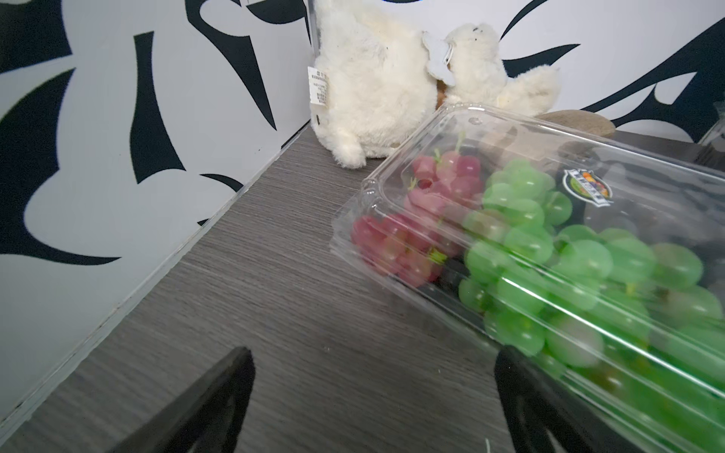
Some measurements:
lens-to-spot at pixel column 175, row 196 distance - 264 mm
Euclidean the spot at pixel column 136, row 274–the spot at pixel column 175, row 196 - 77 mm
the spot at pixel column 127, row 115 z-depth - 212 mm
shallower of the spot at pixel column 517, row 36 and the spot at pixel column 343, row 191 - the spot at pixel column 343, row 191
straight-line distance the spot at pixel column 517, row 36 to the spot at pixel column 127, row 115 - 439 mm
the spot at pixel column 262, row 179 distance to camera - 263 mm
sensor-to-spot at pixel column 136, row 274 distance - 237 mm
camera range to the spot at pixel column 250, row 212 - 231 mm
